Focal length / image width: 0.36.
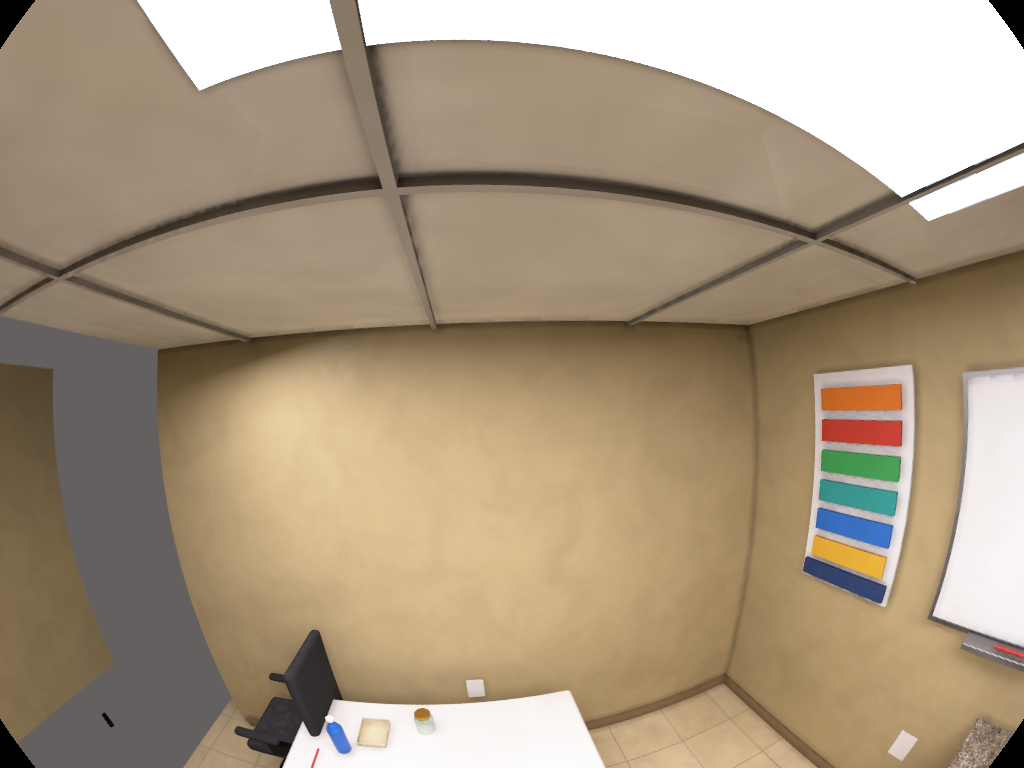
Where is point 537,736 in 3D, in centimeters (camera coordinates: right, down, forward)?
(11.6, 160.6, 113.2)

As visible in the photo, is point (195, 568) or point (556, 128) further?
point (195, 568)

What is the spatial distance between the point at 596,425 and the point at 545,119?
1.557 m

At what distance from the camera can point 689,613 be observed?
1852 mm

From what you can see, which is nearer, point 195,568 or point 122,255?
point 122,255

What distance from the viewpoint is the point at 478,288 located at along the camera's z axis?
1.215 metres

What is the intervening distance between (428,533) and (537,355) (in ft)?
3.364

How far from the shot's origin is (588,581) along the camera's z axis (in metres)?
1.770

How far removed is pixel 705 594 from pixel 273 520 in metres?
2.585

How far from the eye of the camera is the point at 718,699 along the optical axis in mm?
1693

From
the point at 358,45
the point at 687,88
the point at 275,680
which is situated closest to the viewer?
the point at 358,45

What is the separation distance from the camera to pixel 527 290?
1.270 meters

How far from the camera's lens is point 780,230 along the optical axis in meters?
0.653

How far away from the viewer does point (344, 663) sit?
5.073ft

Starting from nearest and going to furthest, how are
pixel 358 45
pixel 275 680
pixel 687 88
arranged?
pixel 358 45
pixel 687 88
pixel 275 680

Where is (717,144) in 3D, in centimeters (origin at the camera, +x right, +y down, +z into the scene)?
(32.5, -37.9, 43.4)

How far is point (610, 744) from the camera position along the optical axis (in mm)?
1524

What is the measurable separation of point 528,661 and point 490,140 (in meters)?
2.312

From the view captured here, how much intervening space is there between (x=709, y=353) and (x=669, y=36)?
1974 mm

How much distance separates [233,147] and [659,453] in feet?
6.754

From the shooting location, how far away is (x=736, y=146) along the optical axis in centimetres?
42.8

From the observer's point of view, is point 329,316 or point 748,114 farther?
point 329,316

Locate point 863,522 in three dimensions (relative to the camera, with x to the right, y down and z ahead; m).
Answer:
(1.623, 0.639, 1.062)
